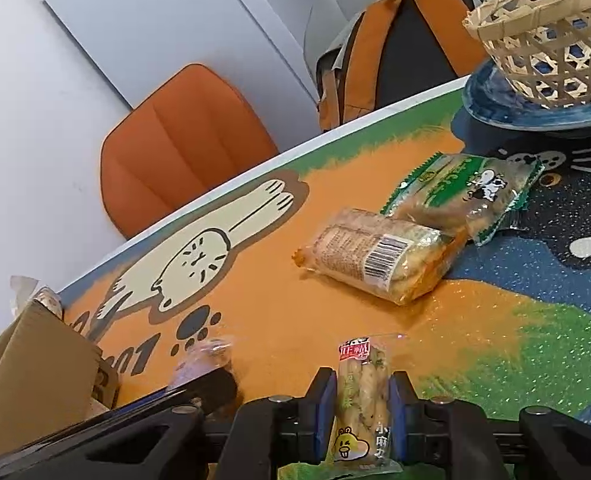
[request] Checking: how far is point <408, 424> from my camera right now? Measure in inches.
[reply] 3.6
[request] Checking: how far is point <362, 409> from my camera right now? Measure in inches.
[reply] 4.7
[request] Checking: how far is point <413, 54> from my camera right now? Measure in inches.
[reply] 23.5
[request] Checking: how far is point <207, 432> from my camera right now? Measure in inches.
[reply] 3.5
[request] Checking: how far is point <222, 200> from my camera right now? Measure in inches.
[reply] 19.6
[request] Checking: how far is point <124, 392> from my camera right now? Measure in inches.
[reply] 12.6
